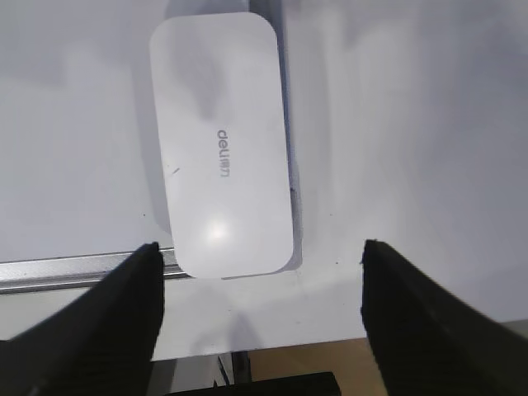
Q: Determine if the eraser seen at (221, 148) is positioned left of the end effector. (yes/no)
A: Yes.
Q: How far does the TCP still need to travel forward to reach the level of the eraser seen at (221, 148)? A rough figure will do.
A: I'd say 9 cm.
